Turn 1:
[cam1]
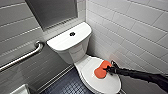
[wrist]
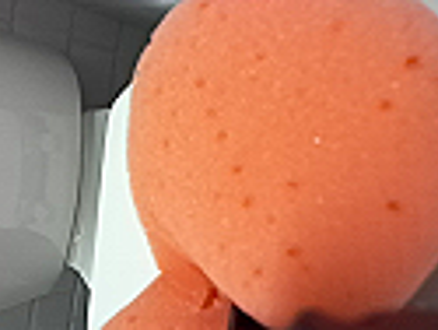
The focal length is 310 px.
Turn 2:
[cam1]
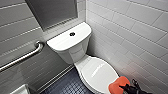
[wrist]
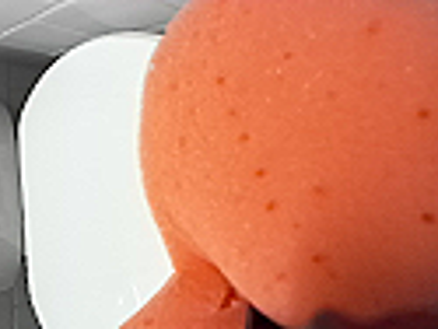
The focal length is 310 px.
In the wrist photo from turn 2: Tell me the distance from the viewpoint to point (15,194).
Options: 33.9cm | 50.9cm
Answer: 50.9cm
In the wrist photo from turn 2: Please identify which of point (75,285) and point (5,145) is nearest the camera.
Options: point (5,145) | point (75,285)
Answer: point (75,285)
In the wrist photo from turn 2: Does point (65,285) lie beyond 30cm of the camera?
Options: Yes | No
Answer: Yes
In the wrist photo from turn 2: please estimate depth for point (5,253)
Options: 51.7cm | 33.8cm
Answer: 51.7cm
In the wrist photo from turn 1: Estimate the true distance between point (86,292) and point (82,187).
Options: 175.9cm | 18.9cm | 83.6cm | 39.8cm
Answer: 39.8cm
